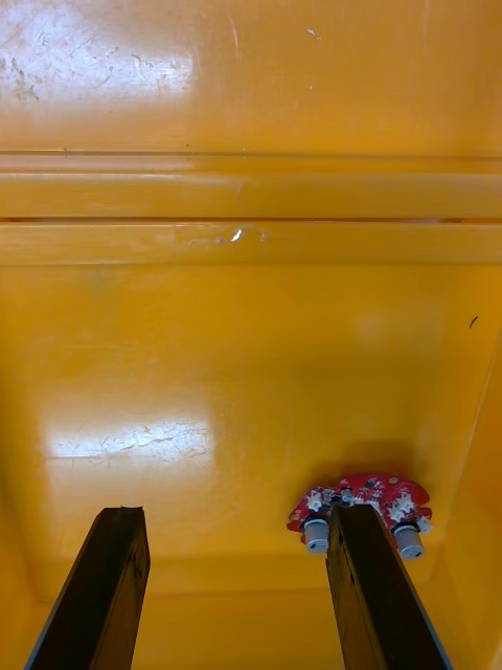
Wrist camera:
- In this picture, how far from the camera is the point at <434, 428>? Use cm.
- 25.8 centimeters
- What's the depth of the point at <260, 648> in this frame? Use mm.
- 285 millimeters
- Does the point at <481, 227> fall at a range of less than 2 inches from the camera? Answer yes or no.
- No
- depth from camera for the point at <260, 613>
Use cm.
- 30.1 centimeters
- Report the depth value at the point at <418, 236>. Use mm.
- 145 millimeters
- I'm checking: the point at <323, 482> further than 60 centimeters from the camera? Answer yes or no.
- No
